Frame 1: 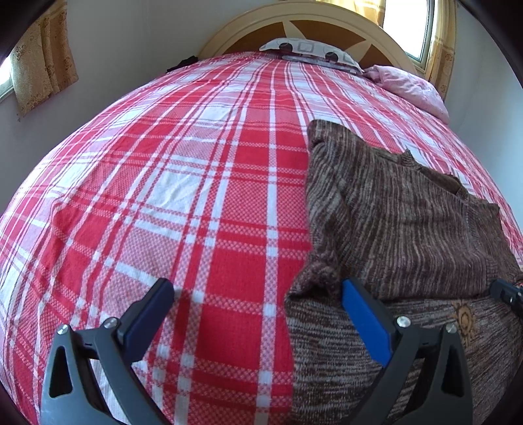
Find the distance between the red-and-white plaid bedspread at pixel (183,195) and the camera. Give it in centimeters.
14.9
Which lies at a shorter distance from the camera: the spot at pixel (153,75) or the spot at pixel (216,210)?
spot at pixel (216,210)
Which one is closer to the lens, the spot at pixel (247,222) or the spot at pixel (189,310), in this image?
spot at pixel (189,310)
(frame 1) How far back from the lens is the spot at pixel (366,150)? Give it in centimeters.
16.3
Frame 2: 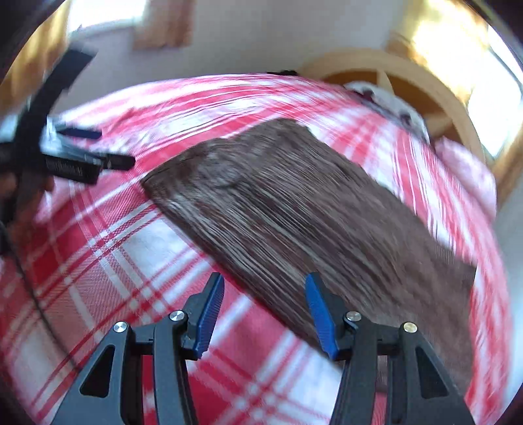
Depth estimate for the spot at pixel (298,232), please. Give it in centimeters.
17.3
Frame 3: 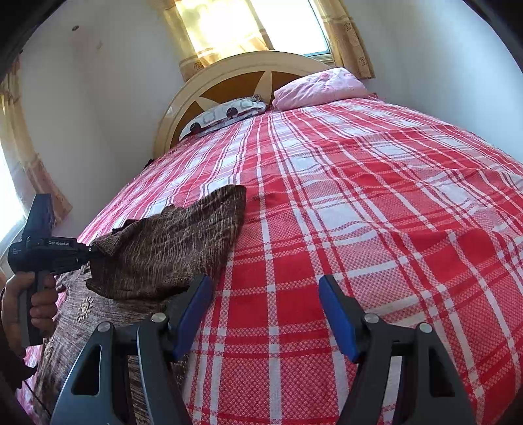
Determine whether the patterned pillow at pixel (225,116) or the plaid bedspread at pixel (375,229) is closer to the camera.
plaid bedspread
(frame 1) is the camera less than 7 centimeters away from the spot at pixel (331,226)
No.
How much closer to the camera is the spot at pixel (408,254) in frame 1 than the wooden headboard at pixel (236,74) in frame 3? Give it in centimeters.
111.2
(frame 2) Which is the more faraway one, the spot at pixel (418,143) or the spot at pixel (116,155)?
spot at pixel (418,143)
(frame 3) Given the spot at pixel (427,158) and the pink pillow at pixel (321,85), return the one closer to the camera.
spot at pixel (427,158)
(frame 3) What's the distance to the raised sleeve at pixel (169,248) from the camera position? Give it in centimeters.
23.9
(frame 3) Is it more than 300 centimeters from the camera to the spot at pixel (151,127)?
No.
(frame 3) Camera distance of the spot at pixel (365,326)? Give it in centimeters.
6.6
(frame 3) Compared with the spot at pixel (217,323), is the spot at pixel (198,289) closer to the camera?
Yes.
